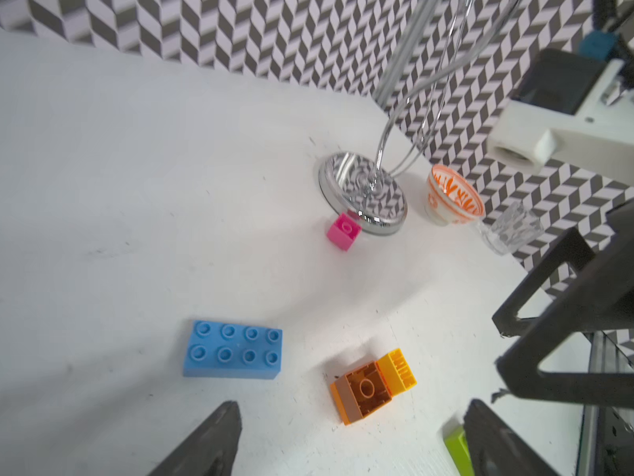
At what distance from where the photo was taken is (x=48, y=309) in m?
0.18

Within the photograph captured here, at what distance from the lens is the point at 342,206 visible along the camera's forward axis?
0.36 meters

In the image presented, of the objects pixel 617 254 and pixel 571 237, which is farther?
pixel 571 237

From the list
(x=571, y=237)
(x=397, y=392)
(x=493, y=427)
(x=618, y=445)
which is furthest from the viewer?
(x=618, y=445)

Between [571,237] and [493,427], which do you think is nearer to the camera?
[493,427]

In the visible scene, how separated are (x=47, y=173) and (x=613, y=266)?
0.36 metres

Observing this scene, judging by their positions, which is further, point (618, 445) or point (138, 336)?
point (618, 445)

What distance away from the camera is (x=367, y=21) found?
57.2 cm

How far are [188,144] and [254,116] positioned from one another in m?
0.13

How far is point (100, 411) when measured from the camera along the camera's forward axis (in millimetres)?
162

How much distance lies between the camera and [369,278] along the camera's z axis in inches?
12.40

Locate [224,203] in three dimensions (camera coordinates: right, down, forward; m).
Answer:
(-0.096, -0.032, 0.293)

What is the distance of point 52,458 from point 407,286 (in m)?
0.32

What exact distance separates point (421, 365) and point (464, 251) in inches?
9.91

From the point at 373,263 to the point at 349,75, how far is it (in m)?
0.50

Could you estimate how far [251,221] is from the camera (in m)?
0.29

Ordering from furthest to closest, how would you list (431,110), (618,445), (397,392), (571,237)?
(431,110), (618,445), (397,392), (571,237)

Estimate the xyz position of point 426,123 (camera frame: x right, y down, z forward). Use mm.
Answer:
(282, -269, 673)

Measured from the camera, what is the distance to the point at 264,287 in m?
0.25

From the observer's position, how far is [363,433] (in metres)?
0.21

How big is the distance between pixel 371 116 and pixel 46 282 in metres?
0.60

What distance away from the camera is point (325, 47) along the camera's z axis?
560 mm

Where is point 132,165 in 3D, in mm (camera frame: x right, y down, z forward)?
(-176, -63, 276)
